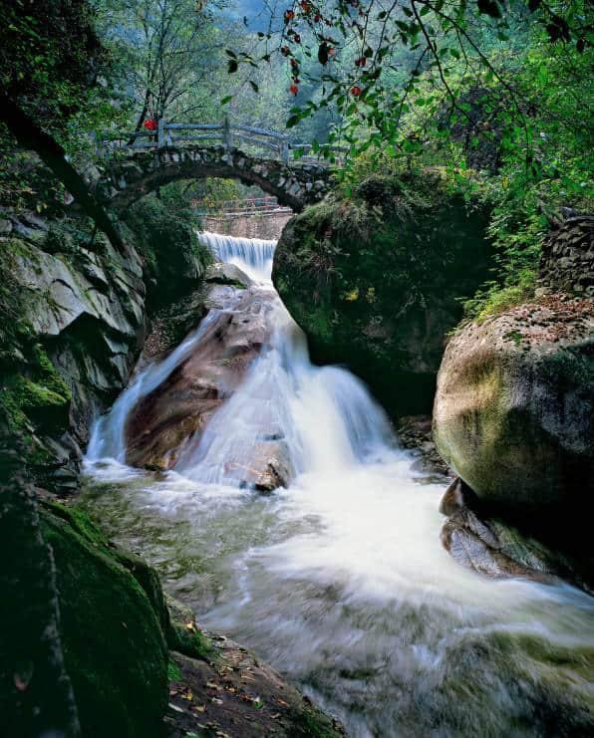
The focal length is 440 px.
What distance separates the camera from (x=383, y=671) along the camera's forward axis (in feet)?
10.2

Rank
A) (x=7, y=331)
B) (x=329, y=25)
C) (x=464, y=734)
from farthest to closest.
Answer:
(x=7, y=331) → (x=464, y=734) → (x=329, y=25)

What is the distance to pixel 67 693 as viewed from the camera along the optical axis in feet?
3.14

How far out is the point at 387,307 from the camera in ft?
28.0

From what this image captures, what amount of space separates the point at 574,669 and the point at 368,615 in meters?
1.51

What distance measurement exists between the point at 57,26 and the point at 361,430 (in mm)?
10664

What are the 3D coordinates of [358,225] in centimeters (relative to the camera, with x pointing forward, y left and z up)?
(837, -117, 274)

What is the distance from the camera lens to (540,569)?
4047 mm

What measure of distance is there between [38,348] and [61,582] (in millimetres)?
5804

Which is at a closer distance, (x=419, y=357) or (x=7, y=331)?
(x=7, y=331)

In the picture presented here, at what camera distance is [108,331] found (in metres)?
8.82

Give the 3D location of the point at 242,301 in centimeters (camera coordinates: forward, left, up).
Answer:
(1279, 159, 198)

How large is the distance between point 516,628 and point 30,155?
9.31 metres

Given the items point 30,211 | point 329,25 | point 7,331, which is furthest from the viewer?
point 30,211

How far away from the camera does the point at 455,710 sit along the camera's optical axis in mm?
2771

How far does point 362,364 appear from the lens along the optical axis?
364 inches

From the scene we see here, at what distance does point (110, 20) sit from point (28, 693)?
16.7 meters

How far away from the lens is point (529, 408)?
3.83m

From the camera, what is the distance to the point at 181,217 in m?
13.9

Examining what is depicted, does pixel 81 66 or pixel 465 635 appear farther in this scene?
pixel 81 66

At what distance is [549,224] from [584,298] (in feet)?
5.04

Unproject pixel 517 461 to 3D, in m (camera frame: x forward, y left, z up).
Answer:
(3.98, -2.01, -0.84)
